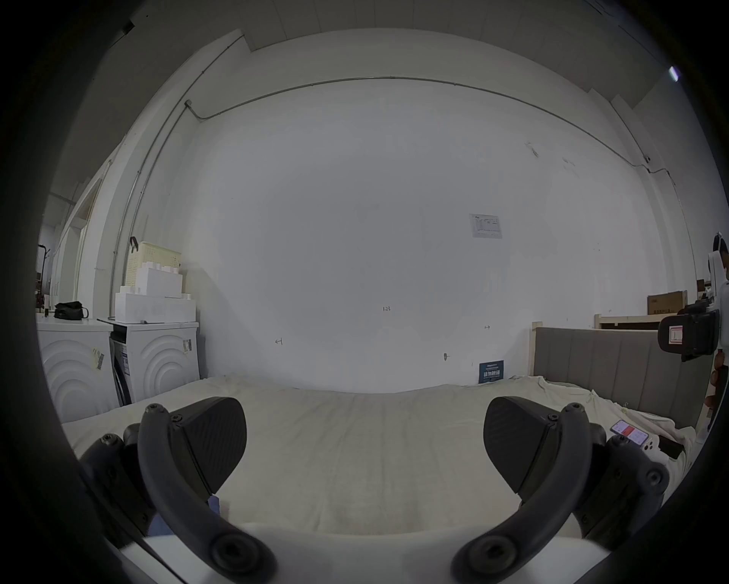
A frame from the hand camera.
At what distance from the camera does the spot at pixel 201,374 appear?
4.0 ft.
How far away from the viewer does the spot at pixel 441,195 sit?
4.1 ft.
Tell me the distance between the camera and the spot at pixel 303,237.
4.1 ft.
